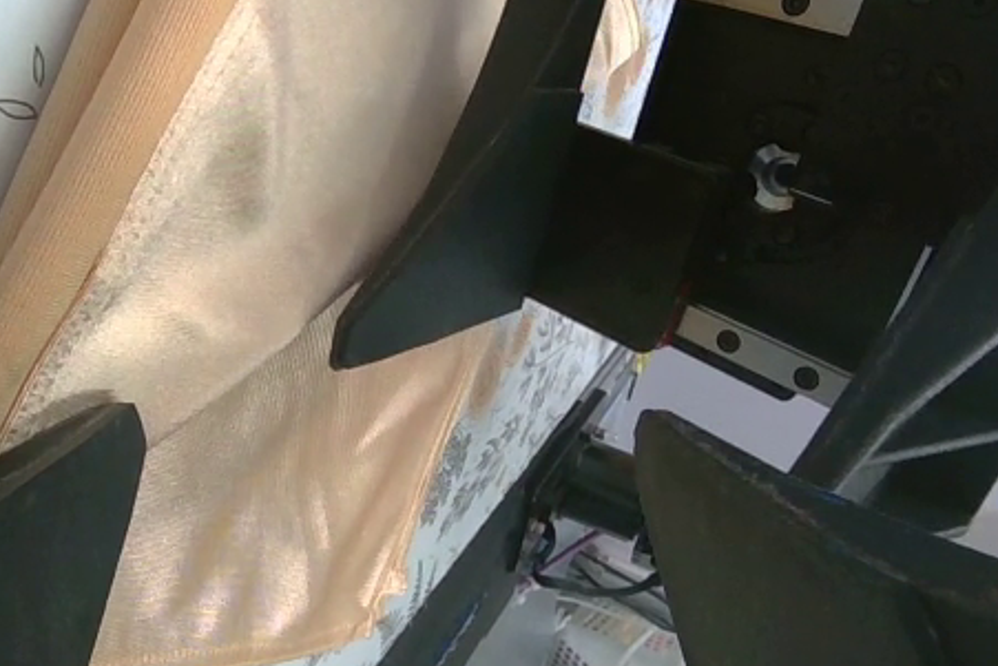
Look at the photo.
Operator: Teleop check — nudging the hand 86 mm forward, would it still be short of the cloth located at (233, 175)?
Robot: no
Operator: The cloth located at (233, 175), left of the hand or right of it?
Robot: left
